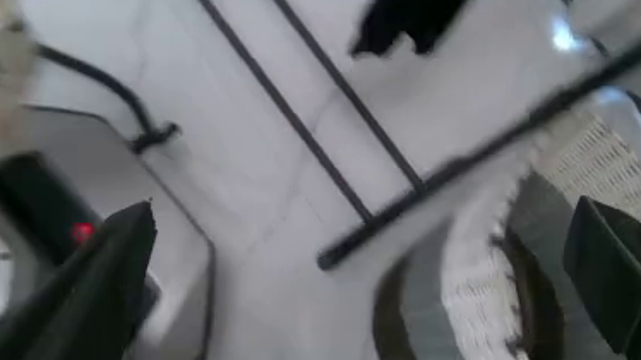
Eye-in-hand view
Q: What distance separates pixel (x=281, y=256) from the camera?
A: 104.5 cm
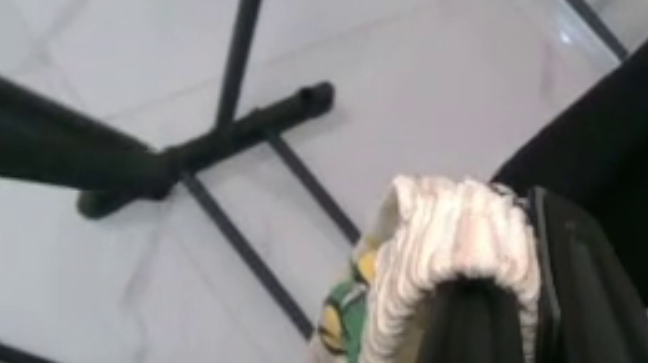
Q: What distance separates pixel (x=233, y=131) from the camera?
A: 115.1 cm
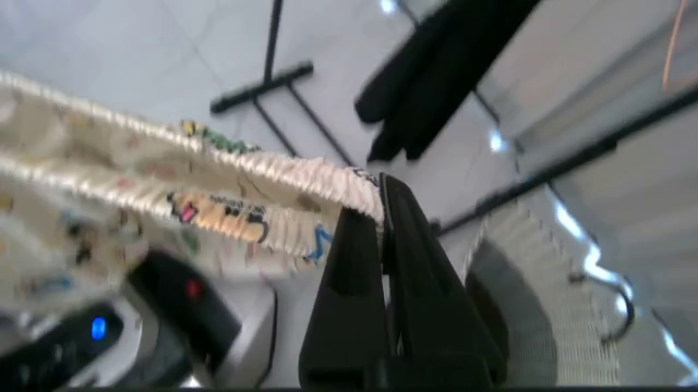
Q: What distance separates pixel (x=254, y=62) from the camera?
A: 124.4 cm
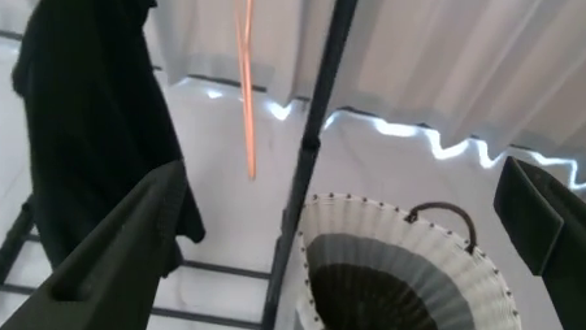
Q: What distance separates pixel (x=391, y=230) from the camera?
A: 90.7 cm
